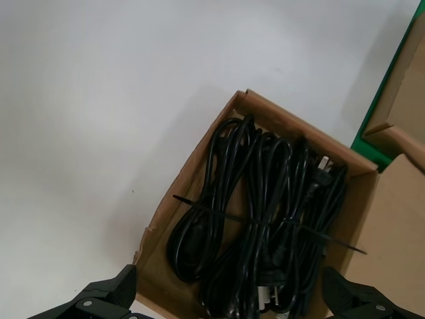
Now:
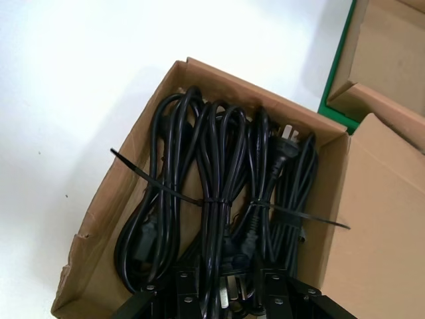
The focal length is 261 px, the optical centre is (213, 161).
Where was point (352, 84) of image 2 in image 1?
[389, 125]
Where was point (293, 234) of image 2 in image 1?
[316, 251]
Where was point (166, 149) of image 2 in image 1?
[219, 166]
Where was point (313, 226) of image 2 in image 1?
[334, 247]
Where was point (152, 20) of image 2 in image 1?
[216, 45]
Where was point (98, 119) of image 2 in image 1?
[163, 130]
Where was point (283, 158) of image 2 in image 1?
[316, 185]
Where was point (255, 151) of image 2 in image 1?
[294, 176]
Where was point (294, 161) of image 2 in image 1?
[326, 188]
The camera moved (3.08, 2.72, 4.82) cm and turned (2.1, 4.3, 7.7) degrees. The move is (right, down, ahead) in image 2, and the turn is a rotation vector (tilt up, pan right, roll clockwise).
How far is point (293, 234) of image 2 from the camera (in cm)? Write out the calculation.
Same point in image 1: (316, 251)
Lens distortion: small
Without the rotation = (316, 251) rotated by (-2.1, -4.3, -7.7) degrees = (307, 246)
Disparity in x = 307 - 293 = 14 px
Pixels from centre = 307 - 213 = 94 px
Depth = (focal length * move right - pixels from centre * move ahead) / disparity = (261 * 3.08 - 94 * 4.82) / 14 = (803.88 - 453.08) / 14 = 350.8 / 14 = 25.1 cm
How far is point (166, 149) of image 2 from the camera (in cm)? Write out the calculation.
Same point in image 1: (219, 166)
Lens distortion: small
Without the rotation = (219, 166) rotated by (-2.1, -4.3, -7.7) degrees = (201, 176)
Disparity in x = 201 - 166 = 35 px
Pixels from centre = 201 - 213 = -12 px
Depth = (focal length * move right - pixels from centre * move ahead) / disparity = (261 * 3.08 - (-12) * 4.82) / 35 = (803.88 - (-57.84)) / 35 = 861.72 / 35 = 24.6 cm
